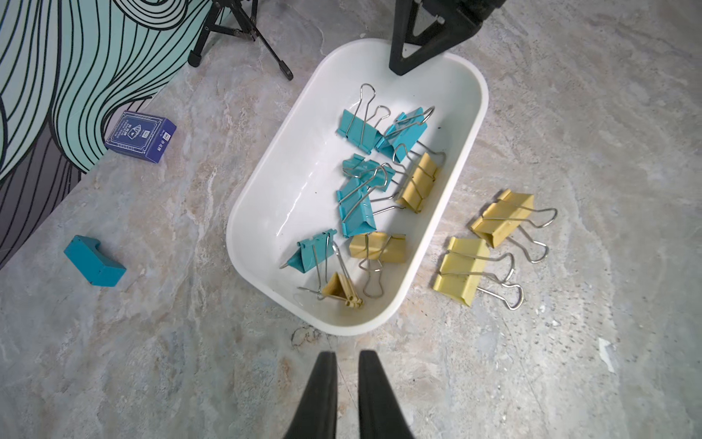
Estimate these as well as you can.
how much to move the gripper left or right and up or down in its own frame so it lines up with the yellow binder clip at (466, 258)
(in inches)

Right by 4.1 inches, then down by 1.2 inches.

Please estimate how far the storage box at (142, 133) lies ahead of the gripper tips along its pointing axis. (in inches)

12.0 inches.

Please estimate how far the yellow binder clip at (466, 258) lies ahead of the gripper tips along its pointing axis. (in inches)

4.4 inches.

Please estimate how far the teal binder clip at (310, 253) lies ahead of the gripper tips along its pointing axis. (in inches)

4.8 inches.

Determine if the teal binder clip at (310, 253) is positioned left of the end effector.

Yes.

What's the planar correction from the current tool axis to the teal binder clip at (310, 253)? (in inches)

Left by 1.2 inches, then down by 1.3 inches.

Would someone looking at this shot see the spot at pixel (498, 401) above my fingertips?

No.

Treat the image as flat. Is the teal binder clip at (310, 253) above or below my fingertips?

Above.

